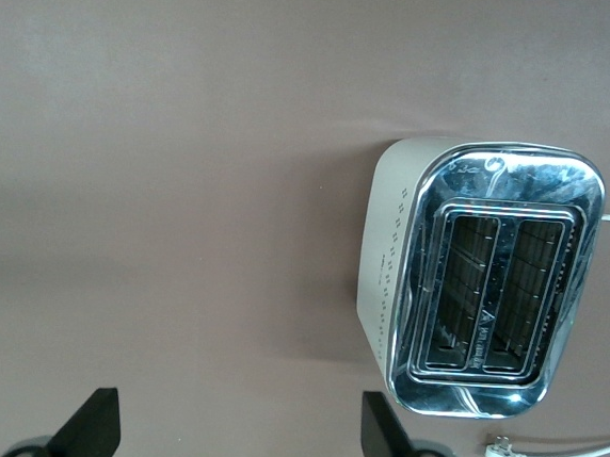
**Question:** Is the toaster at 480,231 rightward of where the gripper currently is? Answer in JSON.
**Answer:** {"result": true}

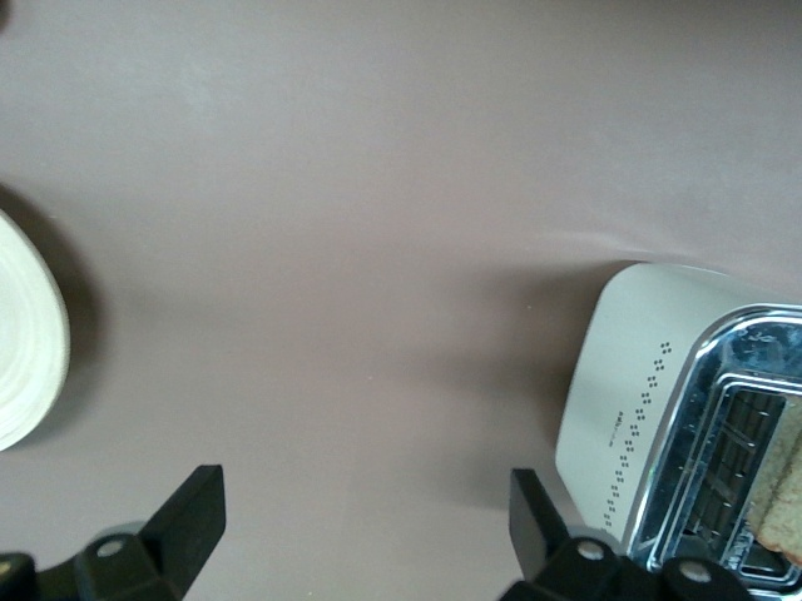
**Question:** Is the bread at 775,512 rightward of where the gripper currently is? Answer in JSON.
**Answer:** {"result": true}

